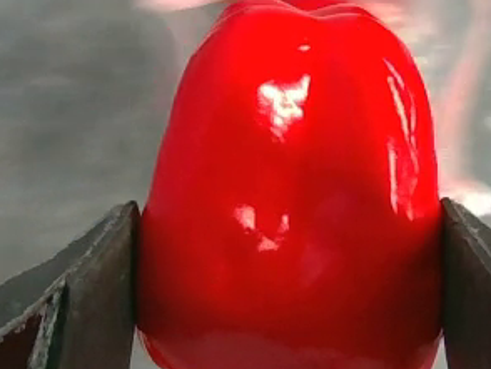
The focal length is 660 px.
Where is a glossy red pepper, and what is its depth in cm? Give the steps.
Position in the image: (291, 237)
Edges: (145, 208), (440, 218)
Size in pixels = √((440 - 145)² + (218 - 208)²) = 295 px
Actual size ≈ 6.1 cm
Distance = focal length · actual size / size in pixels = 660 · 6.1 / 295 = 13.6 cm
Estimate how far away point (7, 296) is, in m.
0.093
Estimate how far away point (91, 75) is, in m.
0.433
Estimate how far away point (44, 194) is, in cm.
40.6
